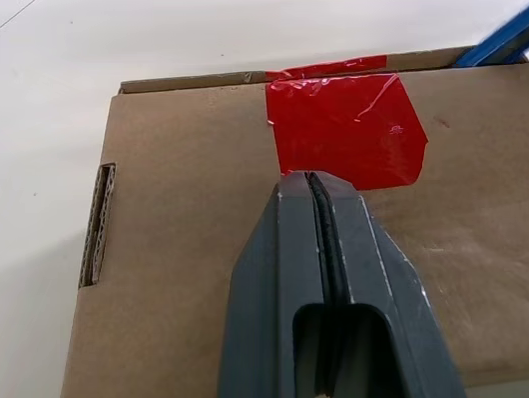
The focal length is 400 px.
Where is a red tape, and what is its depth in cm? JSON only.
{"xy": [345, 128], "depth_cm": 11.3}
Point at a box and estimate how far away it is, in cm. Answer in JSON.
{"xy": [192, 211], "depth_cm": 10.3}
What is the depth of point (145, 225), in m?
0.10
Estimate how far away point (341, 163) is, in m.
0.11
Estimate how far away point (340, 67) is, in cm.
13.2
